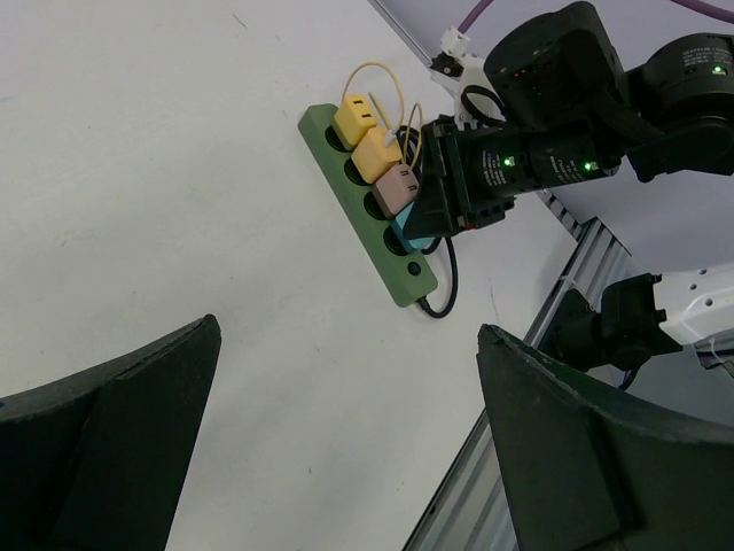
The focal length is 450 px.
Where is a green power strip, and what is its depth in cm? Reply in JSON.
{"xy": [406, 274], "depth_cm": 48.7}
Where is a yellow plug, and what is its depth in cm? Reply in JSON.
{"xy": [356, 117], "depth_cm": 47.5}
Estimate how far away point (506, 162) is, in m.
0.362
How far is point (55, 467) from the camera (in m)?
0.072
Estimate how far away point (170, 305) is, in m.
0.384
